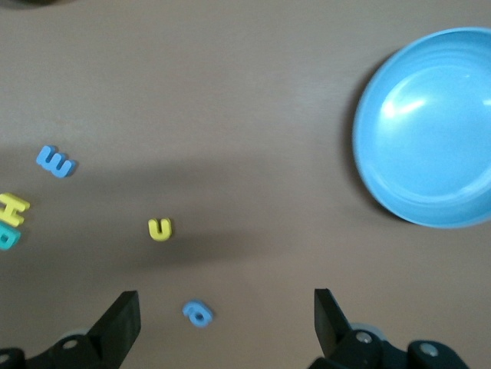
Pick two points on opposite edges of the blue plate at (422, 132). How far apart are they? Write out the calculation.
Physical span ≈ 18.7 cm
Edges: (421, 38), (421, 224)
Span in pixels = 224 - 38 = 186 px
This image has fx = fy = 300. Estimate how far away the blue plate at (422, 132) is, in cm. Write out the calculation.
Distance from the camera = focal length * physical span / span in pixels = 300 * 18.7 / 186 = 30.2 cm
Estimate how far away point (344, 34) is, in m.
0.307
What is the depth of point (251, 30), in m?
0.308
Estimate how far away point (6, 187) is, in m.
0.345
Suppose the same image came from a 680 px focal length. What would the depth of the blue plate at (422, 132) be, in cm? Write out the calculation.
Distance from the camera = focal length * physical span / span in pixels = 680 * 18.7 / 186 = 68.4 cm
